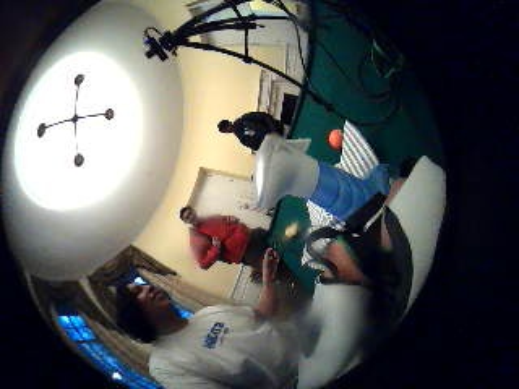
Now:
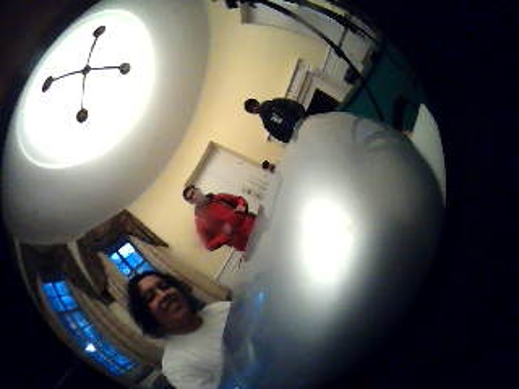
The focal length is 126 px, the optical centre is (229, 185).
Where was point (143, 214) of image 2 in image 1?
[148, 247]
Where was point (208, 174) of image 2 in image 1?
[203, 197]
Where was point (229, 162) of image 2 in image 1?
[220, 182]
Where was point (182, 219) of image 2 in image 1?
[186, 245]
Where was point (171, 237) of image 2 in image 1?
[177, 264]
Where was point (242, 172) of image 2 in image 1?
[233, 189]
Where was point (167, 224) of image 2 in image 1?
[173, 252]
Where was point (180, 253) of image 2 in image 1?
[190, 279]
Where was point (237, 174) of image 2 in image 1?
[229, 191]
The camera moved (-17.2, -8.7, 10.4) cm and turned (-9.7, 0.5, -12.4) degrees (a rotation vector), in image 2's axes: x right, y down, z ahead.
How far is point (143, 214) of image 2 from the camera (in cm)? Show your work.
In image 1: (148, 247)
Lens distortion: too large to triangulate
Depth: about 264.4 cm
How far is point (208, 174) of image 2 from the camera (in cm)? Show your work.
In image 1: (203, 197)
Lens distortion: small
With the camera's turn undone = (203, 197) rotated by (9.7, -0.5, 12.4) degrees = (202, 170)
Parallax in x = 202 - 208 = -6 px, too small to triangulate
Depth: about 332.7 cm
